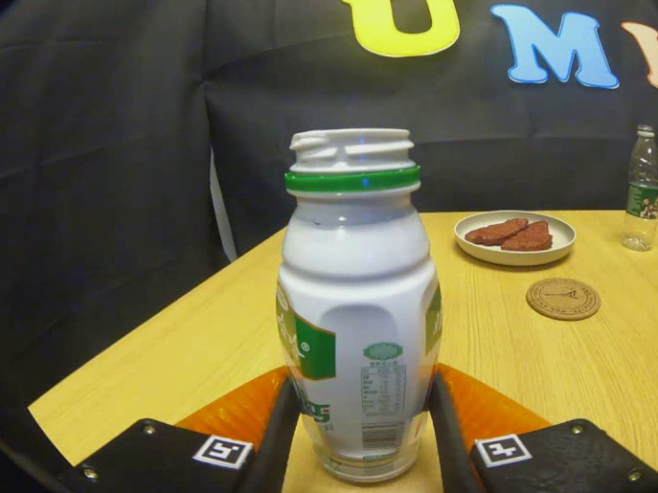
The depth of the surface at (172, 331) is 362 mm.
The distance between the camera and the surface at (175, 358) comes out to 304 mm.
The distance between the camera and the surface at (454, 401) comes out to 97 mm.
